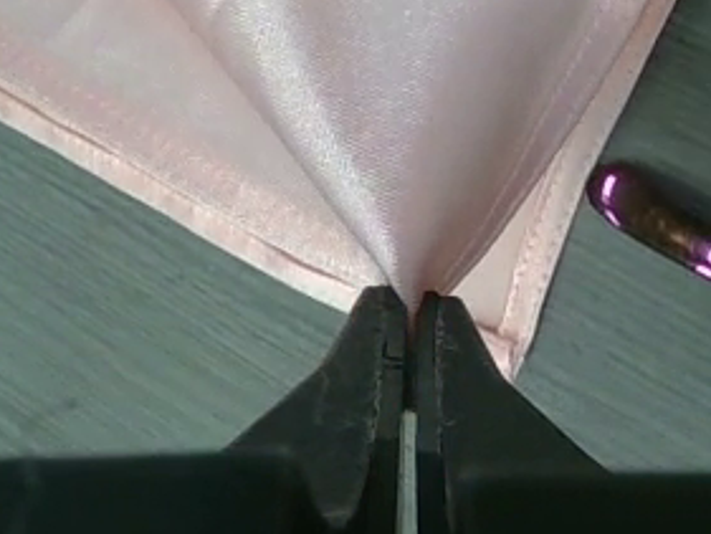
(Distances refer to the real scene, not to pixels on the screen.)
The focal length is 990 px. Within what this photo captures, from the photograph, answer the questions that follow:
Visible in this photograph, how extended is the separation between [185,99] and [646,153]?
0.347 ft

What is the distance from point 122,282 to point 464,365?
0.559 feet

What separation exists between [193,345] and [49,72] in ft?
0.252

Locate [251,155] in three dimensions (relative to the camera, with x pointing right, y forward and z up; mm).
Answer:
(-23, 224, 25)

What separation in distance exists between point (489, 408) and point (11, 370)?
0.236 meters

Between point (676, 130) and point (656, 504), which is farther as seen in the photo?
point (676, 130)

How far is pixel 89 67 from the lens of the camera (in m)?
0.239

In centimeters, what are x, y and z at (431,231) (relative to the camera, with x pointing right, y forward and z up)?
(1.2, 15.8, 0.6)

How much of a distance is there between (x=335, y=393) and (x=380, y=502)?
26 mm

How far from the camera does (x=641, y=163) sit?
0.181m

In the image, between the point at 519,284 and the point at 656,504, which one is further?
the point at 519,284

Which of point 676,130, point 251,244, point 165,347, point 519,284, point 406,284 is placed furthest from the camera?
point 165,347

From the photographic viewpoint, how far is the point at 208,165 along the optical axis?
23.2 cm

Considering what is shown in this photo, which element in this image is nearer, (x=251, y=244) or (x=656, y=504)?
(x=656, y=504)

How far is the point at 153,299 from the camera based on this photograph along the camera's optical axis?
26.0 cm

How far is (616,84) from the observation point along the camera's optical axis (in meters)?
0.177

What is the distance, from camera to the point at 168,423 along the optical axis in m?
0.278

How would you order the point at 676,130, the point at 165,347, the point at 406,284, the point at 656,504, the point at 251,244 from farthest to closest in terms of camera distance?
the point at 165,347 > the point at 251,244 > the point at 676,130 > the point at 406,284 > the point at 656,504

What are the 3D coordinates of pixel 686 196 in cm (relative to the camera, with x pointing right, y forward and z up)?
(6.1, 17.9, 1.3)

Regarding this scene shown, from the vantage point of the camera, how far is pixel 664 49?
0.557 feet

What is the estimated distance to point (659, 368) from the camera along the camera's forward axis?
0.647 feet

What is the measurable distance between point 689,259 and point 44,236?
0.171 meters

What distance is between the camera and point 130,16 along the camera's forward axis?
225 mm
